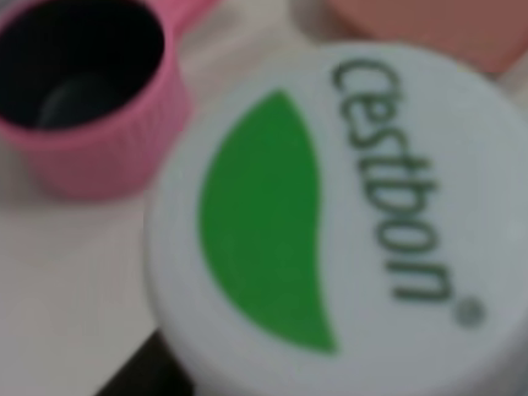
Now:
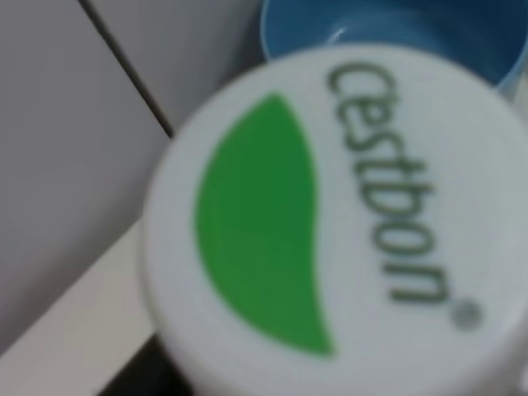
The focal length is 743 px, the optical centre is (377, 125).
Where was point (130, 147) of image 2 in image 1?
out of view
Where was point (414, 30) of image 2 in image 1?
out of view
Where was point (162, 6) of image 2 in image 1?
out of view
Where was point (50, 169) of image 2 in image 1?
out of view
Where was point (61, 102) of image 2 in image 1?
out of view
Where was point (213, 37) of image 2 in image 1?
out of view
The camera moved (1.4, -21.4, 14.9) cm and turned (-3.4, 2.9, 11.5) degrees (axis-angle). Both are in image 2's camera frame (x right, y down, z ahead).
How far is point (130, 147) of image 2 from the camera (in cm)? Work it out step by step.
In image 1: out of view, so can't triangulate
Estimated depth ≈ 29.7 cm
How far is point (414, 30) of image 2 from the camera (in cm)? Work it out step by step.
In image 1: out of view, so can't triangulate
Estimated depth ≈ 34.1 cm
